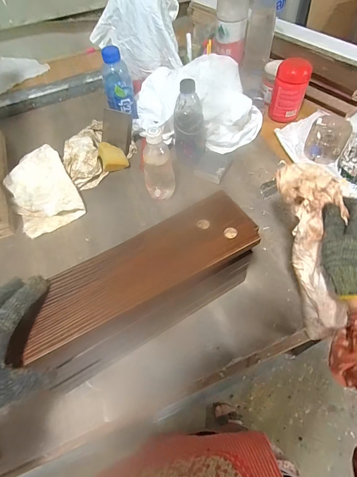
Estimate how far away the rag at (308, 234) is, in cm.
43.7
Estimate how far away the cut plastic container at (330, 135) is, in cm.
68.8
